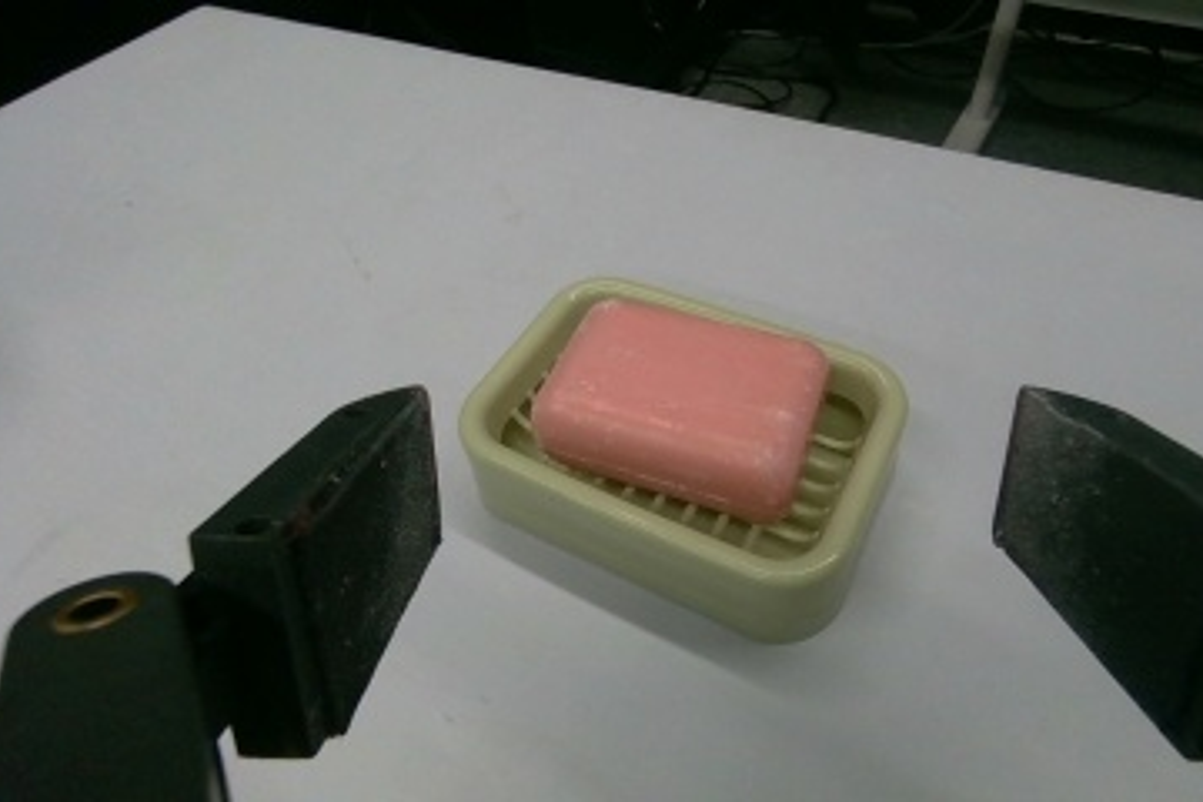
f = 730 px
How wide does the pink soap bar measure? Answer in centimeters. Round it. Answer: about 7 centimeters
